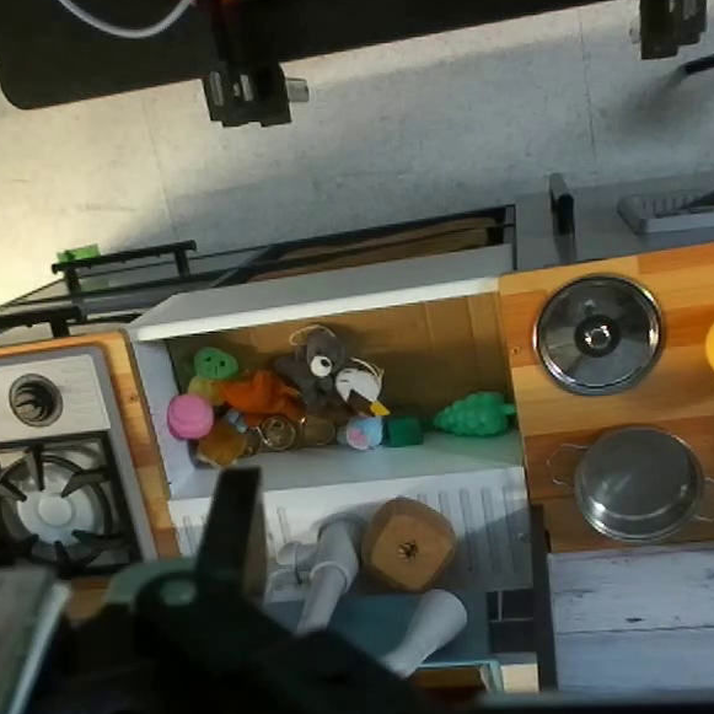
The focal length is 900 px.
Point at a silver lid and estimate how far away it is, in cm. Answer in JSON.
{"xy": [597, 323], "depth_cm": 73.0}
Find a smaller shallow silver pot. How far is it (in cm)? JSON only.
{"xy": [642, 481], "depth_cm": 77.7}
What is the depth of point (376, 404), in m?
0.849
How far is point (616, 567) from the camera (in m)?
0.804
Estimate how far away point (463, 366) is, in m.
0.850
